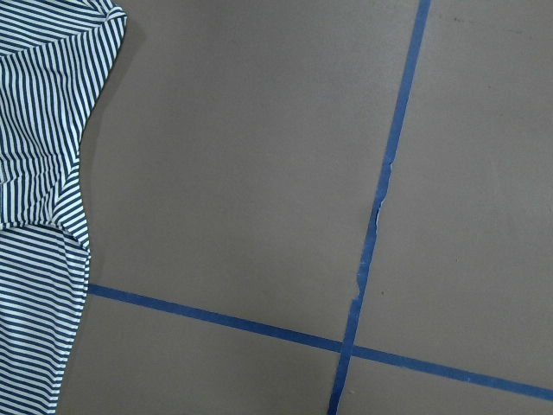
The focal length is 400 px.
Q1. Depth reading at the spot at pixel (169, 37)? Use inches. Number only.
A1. 15.2

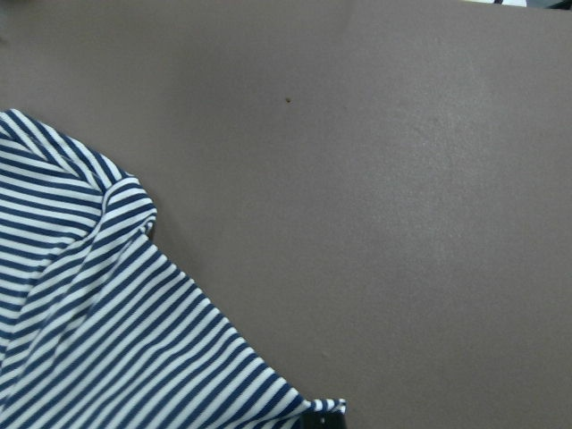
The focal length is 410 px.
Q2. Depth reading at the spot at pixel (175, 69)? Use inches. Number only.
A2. 9.0

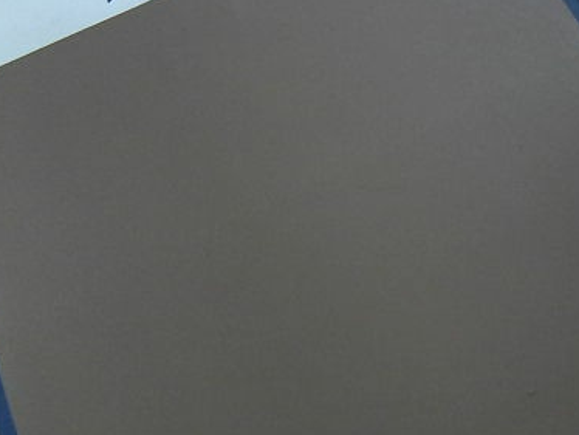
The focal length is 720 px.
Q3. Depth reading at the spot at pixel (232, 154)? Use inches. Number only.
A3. 17.1

